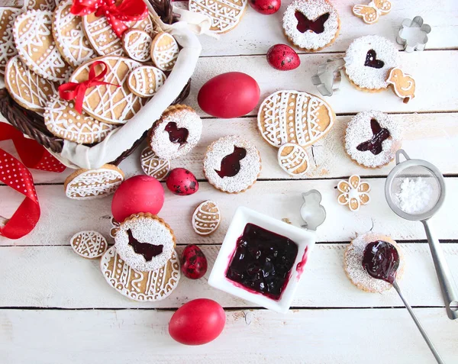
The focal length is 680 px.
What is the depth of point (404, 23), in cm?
65.9
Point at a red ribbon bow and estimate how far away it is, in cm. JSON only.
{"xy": [84, 85], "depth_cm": 57.4}
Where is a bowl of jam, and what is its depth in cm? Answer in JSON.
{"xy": [262, 259], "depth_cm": 61.5}
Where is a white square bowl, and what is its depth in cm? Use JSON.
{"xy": [231, 246], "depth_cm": 61.4}
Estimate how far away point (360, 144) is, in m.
0.651
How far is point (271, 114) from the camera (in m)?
0.654
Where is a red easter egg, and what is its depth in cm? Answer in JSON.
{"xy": [229, 95], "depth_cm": 62.5}
